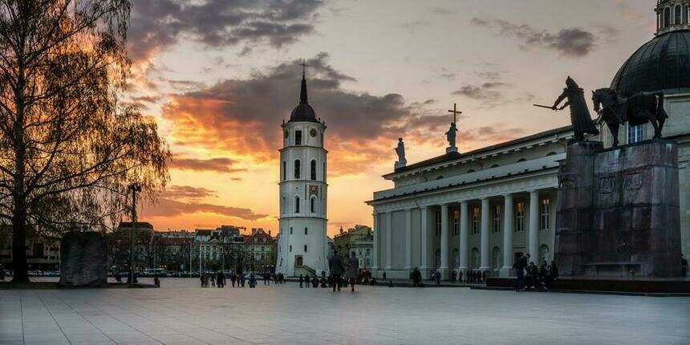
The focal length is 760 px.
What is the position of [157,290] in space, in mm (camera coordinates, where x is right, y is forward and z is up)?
(-8687, 35469, -5488)

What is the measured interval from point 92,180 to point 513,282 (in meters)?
20.1

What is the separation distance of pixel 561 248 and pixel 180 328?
18883mm

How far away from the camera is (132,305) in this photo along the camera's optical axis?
67.6 ft

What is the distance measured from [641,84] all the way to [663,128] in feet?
11.5

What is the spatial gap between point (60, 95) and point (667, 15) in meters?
45.8

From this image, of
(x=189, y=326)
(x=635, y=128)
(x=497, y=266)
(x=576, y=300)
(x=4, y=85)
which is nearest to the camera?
(x=189, y=326)

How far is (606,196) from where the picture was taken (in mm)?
26969

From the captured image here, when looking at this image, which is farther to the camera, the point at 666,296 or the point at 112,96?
the point at 112,96

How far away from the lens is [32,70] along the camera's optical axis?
116ft

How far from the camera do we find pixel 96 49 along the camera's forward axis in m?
37.2

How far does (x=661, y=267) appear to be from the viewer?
81.7ft

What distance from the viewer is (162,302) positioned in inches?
890

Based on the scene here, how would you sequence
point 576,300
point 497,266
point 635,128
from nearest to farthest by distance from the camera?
1. point 576,300
2. point 635,128
3. point 497,266

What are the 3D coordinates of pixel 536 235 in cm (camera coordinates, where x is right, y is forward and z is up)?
(1493, 5969, -491)

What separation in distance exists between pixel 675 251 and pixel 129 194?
24.8m

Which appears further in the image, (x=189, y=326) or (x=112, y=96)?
(x=112, y=96)

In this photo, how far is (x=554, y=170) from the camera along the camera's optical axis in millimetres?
57188

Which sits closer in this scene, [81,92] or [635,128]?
[81,92]

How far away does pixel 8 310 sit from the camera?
60.6ft

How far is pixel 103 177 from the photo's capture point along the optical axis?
36.6 meters

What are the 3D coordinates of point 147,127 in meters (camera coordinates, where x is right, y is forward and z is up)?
(-9.83, 38.03, 2.21)

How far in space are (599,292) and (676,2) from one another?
40.9 meters
